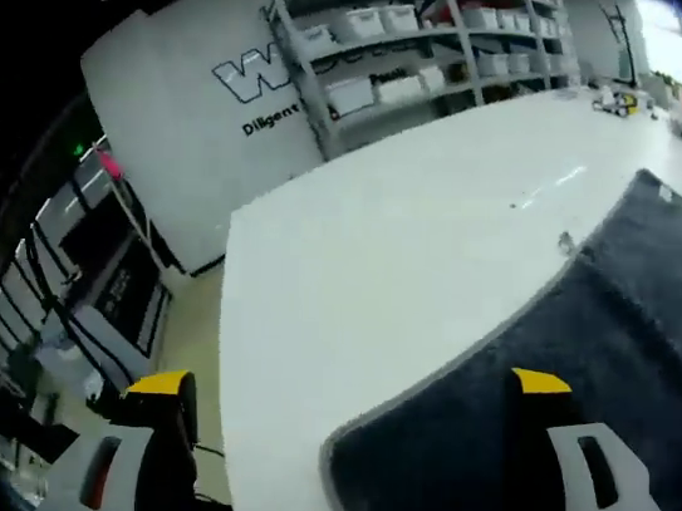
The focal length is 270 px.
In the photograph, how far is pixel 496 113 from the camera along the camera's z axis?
762 mm

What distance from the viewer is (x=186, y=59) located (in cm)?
150.2

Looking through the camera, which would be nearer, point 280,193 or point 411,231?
point 411,231

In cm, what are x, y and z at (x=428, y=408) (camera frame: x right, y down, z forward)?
(7.3, 12.7, 18.7)

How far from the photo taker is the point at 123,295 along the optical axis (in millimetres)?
1402

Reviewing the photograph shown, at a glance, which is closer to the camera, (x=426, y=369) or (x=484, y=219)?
(x=426, y=369)

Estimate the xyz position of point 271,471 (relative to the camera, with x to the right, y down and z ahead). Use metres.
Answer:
(-0.066, 0.201, 0.182)

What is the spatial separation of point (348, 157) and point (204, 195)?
1784 millimetres

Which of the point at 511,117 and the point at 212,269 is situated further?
the point at 212,269

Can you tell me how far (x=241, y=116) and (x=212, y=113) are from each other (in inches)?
10.33

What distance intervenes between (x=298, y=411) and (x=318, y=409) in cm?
2.2

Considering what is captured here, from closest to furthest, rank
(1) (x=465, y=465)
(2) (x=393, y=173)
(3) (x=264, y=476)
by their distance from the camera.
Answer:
(1) (x=465, y=465)
(3) (x=264, y=476)
(2) (x=393, y=173)

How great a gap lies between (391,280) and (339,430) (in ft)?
0.63

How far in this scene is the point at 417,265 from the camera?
0.34m

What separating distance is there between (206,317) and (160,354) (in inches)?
19.72

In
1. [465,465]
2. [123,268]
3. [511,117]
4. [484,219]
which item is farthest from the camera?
[123,268]

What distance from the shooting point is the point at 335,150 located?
188.1 cm

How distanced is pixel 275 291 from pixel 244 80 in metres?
2.25

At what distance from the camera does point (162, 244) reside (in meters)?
2.04

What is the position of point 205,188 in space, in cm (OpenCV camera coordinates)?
(-118.4, -58.1, 206.6)

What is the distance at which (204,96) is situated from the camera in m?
1.74

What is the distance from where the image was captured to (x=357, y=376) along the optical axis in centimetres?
24.5

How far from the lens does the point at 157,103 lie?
1546 millimetres
